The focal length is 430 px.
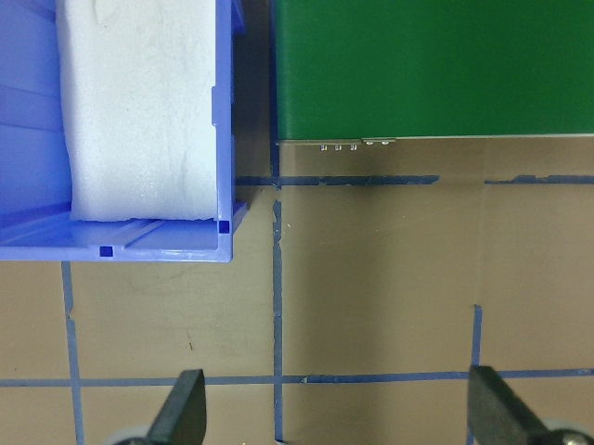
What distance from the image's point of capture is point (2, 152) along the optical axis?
14.37 inches

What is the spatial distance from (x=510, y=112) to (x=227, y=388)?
43.8 cm

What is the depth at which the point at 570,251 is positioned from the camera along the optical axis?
51.8cm

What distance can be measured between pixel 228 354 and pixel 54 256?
0.241 m

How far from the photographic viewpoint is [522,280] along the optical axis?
0.522 m

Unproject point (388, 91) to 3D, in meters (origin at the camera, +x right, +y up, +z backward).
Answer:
(0.078, 0.123, -0.407)

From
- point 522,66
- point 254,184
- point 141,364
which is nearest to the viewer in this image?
point 522,66

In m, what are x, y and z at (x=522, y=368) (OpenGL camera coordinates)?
(0.274, -0.185, -0.544)

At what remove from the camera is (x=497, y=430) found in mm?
120

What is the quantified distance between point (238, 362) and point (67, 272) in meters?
0.224

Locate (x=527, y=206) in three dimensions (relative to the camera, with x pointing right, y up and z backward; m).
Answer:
(0.259, 0.018, -0.504)

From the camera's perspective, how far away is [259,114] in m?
0.469

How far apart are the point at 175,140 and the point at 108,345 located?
0.260m

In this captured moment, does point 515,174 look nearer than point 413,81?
No

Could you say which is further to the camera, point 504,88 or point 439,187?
point 439,187

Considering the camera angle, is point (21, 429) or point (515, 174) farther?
point (21, 429)

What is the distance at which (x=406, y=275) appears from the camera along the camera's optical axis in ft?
1.687

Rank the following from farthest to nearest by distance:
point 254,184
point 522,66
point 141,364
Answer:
point 141,364 > point 254,184 > point 522,66

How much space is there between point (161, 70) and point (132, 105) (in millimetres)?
45

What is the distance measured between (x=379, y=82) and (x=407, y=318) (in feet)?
0.918

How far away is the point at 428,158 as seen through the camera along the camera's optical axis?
487 millimetres

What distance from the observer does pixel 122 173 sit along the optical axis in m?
0.448

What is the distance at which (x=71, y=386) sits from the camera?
0.521 metres
